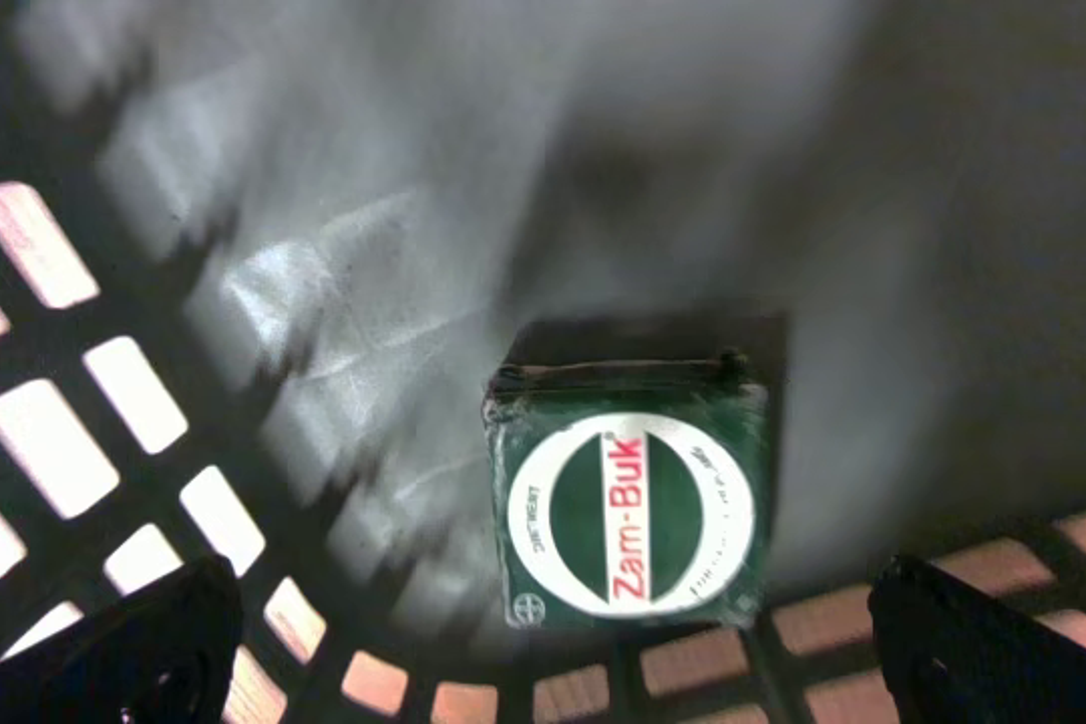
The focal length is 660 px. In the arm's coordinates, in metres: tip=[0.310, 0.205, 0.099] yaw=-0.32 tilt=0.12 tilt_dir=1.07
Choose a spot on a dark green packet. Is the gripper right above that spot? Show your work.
Dark green packet: at (628, 443)
Spot straight below the gripper: (540, 440)
Error right in the image ≈ 0.019 m
Error up in the image ≈ 0.000 m
Image right, in the arm's axes = (cos(yaw), sin(yaw)) = (cos(-0.32), sin(-0.32)) = (0.949, -0.315)
Image up, in the arm's axes = (-sin(yaw), cos(yaw)) = (0.315, 0.949)
Move = error right × image right + error up × image up = 0.019 × (0.949, -0.315) + 0.000 × (0.315, 0.949) = (0.018, -0.006) m
New position = tip + move = (0.310, 0.205) + (0.018, -0.006) = (0.328, 0.199) m
Distance to move = √(0.018² + (-0.006)²) = 0.019 m
Lined up (within 0.02 m)? 0.019 < 0.02, so yes
